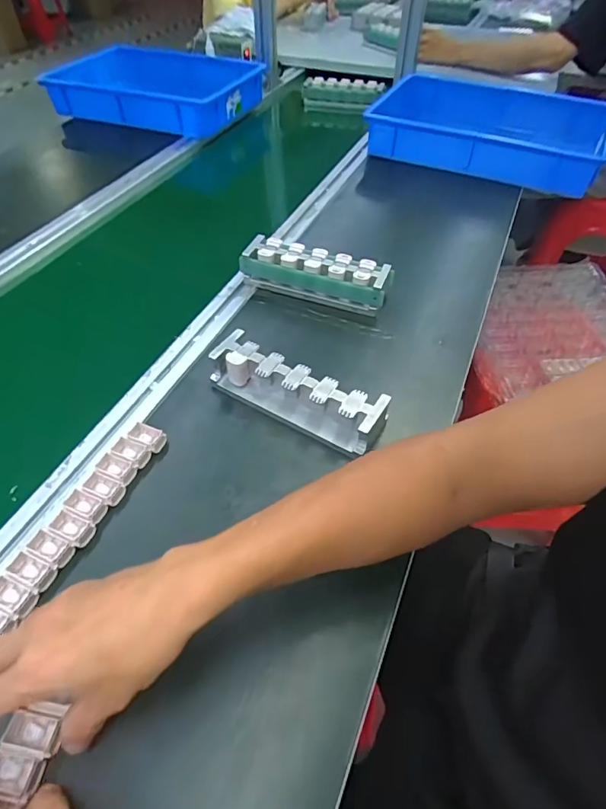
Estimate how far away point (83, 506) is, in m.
0.42
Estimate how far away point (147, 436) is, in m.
0.47
